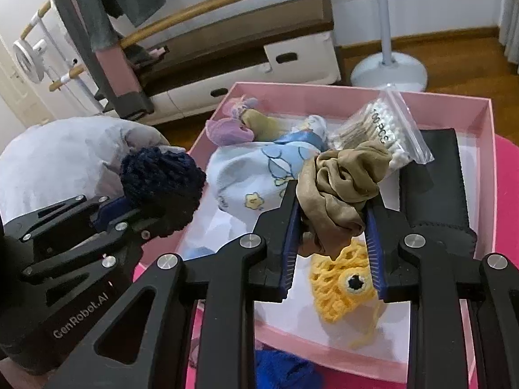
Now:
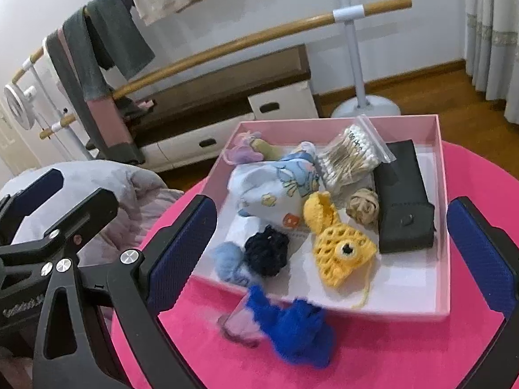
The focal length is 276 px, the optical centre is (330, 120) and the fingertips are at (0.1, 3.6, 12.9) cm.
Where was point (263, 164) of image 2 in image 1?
[253, 147]
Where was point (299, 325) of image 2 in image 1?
[276, 382]
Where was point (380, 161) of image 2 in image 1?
[412, 160]
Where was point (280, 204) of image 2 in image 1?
[269, 207]
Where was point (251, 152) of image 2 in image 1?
[238, 130]
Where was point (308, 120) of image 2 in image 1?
[322, 85]
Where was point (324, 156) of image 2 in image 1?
[337, 138]
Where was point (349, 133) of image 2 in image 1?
[373, 113]
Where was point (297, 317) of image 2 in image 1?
[273, 373]
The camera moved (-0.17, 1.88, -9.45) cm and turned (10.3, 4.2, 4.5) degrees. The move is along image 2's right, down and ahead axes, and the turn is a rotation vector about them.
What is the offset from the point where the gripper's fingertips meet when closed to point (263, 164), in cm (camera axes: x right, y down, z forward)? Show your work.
Same point in image 1: (253, 147)
Lens distortion: small
Corrected for the turn = (253, 147) rotated by (-10.3, -4.2, -4.5) degrees = (232, 207)
Shift in y = 207 - 164 = 43 px
Pixels from centre = 207 - 120 = 87 px
Depth = (focal length * move down - pixels from centre * move ahead) / shift = (276 * 1.88 - 87 * (-9.45)) / 43 = (518.88 - (-822.15)) / 43 = 1341.03 / 43 = 31.2 cm
Right of the camera: about -7.7 cm
Down from the camera: about 5.2 cm
From the fingertips = (right, down, depth) - fingertips = (-7.7, 5.2, 31.2) - (0.1, 3.6, 12.9) = (-7.8, 1.6, 18.3) cm
Would the fingertips close on that exact spot? no
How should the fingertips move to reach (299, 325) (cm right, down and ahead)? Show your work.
Same point in image 1: (276, 382)
Lens distortion: too large to triangulate
Estimated depth: about 17.0 cm
Right of the camera: about -2.4 cm
Down from the camera: about 16.0 cm
From the fingertips = (right, down, depth) - fingertips = (-2.4, 16.0, 17.0) - (0.1, 3.6, 12.9) = (-2.5, 12.4, 4.1) cm
Would the fingertips close on that exact spot? no
